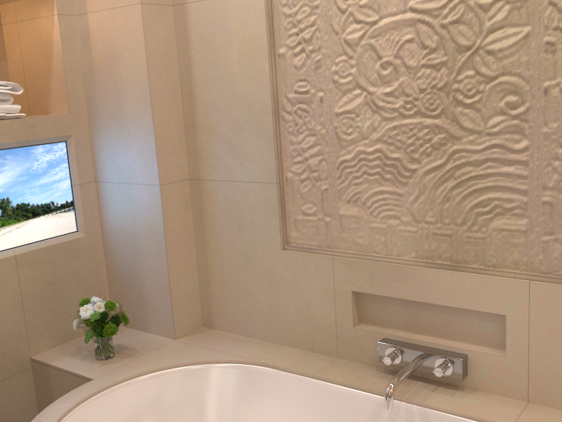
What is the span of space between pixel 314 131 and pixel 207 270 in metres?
0.75

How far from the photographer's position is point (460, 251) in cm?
191

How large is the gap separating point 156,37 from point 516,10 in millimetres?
1235

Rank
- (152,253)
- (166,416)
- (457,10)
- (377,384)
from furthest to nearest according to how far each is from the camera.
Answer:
1. (152,253)
2. (166,416)
3. (377,384)
4. (457,10)

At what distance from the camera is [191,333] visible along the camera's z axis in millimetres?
2547

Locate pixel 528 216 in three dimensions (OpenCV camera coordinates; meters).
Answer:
(0.68, 0.01, 1.77)

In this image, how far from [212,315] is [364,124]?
3.35 feet

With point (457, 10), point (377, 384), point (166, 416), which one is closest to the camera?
point (457, 10)

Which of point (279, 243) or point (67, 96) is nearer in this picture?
point (279, 243)

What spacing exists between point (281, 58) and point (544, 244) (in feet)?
3.33

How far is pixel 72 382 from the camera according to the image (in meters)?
2.28

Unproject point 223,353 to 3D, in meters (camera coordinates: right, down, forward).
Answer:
(-0.21, 0.51, 2.33)

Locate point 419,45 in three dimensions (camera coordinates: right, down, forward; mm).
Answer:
(401, -477, 1867)

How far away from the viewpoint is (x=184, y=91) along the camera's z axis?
7.92ft

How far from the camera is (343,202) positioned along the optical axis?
2125mm

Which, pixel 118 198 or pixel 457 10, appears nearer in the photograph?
pixel 457 10

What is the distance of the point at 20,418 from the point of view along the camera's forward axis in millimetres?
2399

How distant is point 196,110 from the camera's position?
2.40 m

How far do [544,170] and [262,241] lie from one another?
1.00 m

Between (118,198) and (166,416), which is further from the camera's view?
(118,198)

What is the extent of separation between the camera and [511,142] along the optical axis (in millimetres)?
1764

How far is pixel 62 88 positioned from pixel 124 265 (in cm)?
72

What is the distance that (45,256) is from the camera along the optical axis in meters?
2.44
